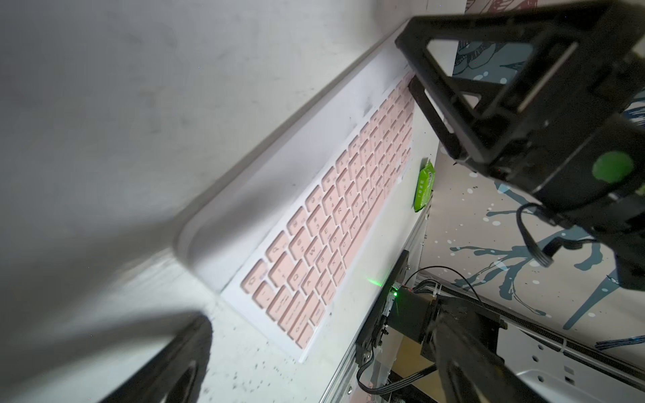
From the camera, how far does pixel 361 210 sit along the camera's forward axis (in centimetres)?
19.8

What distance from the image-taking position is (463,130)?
11.1cm

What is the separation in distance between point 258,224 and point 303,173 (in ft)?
0.12

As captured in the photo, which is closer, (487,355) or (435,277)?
(487,355)

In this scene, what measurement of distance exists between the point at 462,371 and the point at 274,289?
3.59 inches

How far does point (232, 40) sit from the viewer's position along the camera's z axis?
0.07 metres

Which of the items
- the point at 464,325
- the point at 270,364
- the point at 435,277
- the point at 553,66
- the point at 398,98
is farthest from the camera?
the point at 435,277

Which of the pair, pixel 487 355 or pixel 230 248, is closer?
pixel 487 355

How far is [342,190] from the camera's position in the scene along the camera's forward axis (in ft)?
0.53

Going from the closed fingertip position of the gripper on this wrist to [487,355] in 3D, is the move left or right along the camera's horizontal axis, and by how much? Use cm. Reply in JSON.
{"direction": "right", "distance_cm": 5.3}

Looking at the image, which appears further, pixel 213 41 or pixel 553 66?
pixel 553 66

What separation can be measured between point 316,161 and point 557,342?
782mm

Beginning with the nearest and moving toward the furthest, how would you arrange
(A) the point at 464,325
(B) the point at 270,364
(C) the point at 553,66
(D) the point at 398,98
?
(C) the point at 553,66
(B) the point at 270,364
(D) the point at 398,98
(A) the point at 464,325

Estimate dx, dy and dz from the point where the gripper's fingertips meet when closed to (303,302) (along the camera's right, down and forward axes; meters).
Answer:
(-0.012, 0.019, 0.063)

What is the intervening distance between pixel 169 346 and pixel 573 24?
7.42 inches

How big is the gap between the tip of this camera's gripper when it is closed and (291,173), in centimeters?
6.7

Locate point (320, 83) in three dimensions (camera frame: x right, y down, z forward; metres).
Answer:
(0.000, -0.055, 0.115)

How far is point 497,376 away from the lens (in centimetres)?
6.4

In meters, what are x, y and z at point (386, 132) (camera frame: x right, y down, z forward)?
(0.057, -0.053, 0.197)

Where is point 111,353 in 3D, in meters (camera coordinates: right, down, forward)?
(-0.066, 0.046, 0.071)

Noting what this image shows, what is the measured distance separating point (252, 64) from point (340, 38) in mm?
60

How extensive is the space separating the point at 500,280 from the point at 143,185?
0.75 metres

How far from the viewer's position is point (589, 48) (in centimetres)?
8.7

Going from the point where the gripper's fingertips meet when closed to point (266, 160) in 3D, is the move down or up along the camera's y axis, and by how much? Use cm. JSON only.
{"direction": "up", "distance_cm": 6.6}

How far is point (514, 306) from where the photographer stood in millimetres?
589

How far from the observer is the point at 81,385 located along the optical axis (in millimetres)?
66

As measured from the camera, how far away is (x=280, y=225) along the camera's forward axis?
0.12 m
